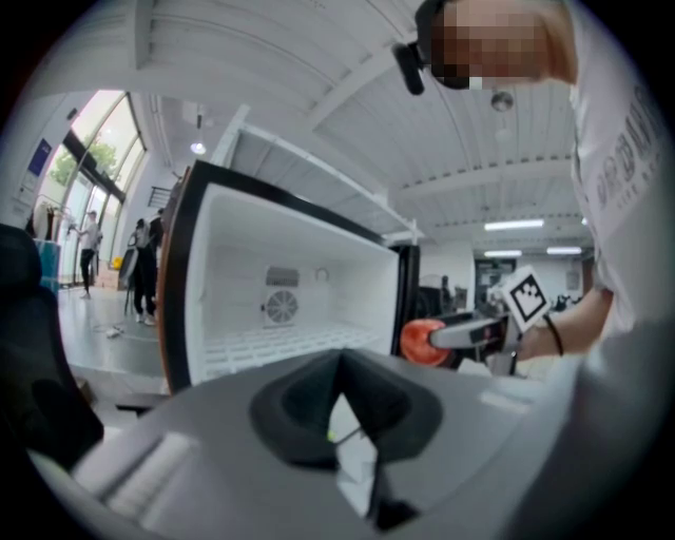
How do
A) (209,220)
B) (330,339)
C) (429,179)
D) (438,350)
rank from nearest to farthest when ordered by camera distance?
(209,220) < (438,350) < (330,339) < (429,179)

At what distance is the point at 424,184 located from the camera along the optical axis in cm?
223.1

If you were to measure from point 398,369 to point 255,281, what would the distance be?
345mm

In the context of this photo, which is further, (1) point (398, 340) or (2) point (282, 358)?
(1) point (398, 340)

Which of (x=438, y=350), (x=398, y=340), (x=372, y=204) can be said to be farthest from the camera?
(x=372, y=204)

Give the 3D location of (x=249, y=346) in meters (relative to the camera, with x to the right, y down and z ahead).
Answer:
(-0.144, 0.124, 0.222)

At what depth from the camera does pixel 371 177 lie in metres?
2.049

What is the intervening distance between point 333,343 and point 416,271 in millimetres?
245

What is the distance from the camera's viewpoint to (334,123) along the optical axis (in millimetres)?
1422

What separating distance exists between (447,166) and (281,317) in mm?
2709

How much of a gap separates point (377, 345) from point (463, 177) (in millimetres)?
2700

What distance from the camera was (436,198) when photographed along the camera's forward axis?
2563 millimetres

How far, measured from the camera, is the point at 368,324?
39.5cm

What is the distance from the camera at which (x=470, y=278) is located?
147.72 inches

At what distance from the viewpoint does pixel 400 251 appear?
0.373 m

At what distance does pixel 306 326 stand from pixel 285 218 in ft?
0.955

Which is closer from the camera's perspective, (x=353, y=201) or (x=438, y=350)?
(x=438, y=350)

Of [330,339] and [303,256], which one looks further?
[303,256]

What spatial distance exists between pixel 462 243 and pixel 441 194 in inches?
99.77

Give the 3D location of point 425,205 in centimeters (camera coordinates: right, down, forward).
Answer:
(174.1, -129.6, 284.5)

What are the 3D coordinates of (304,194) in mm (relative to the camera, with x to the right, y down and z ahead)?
(-288, -625, 1238)

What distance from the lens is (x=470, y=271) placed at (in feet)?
12.424

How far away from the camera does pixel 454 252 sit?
164.98 inches
